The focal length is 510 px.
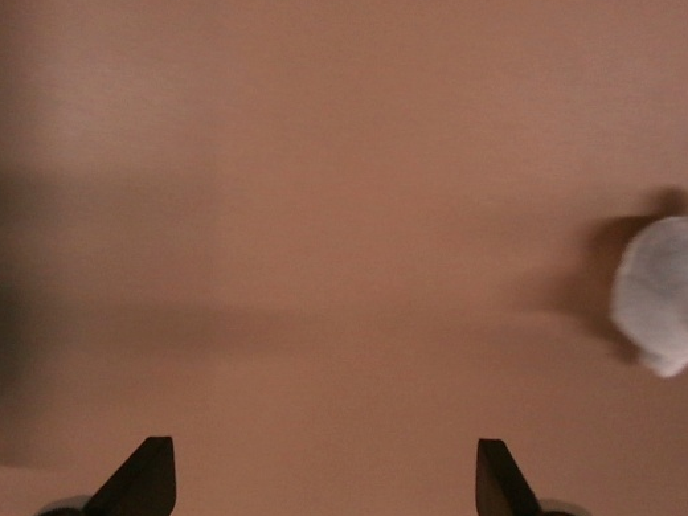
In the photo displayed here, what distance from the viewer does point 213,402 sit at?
13.84 inches

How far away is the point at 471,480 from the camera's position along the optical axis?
0.354 m

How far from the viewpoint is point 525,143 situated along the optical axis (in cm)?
30.7

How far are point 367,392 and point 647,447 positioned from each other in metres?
0.199

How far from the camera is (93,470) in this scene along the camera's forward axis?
0.367m

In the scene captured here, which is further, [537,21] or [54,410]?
[54,410]

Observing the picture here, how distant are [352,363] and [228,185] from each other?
140 mm

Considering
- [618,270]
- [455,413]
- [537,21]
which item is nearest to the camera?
[537,21]

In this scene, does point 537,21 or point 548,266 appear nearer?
point 537,21

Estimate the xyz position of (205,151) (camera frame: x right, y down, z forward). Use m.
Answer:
(-0.085, -0.065, 0.318)

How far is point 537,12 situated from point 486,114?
0.062 m

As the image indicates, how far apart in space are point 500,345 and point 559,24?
7.77 inches

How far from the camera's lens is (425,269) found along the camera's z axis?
326 millimetres

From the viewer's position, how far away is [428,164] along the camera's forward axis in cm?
31.3

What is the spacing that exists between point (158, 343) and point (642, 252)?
307 millimetres

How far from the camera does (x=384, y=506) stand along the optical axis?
361 mm

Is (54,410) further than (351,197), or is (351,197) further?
(54,410)

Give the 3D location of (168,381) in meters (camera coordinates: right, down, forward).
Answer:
(-0.120, 0.085, 0.350)

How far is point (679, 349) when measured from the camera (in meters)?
0.273

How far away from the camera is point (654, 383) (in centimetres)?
33.3

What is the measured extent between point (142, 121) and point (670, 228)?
1.030 ft

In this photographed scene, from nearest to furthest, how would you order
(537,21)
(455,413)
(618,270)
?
(537,21), (618,270), (455,413)

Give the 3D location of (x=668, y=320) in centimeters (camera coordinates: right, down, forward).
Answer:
(17.6, 3.4, 27.0)
